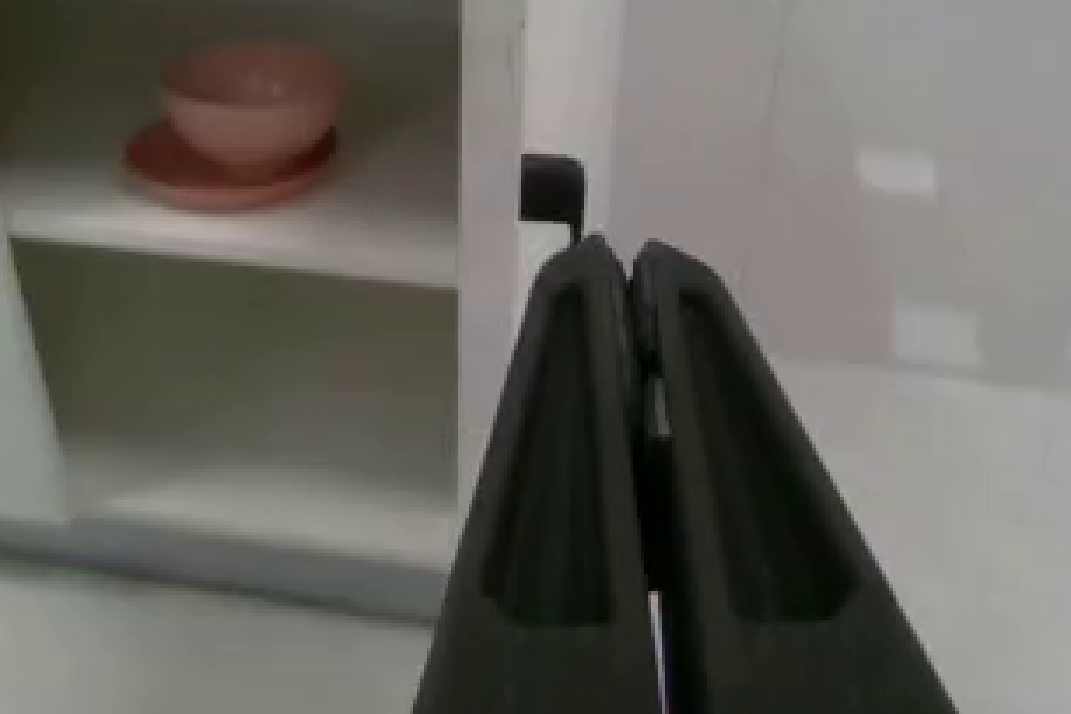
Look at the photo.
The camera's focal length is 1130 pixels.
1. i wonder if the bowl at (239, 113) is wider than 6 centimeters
Yep
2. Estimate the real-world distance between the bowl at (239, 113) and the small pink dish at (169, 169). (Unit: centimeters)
Estimated: 8.2 centimeters.
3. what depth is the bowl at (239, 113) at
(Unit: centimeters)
Depth: 86.6 centimeters.
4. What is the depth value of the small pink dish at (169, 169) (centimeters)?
About 89.9 centimeters.
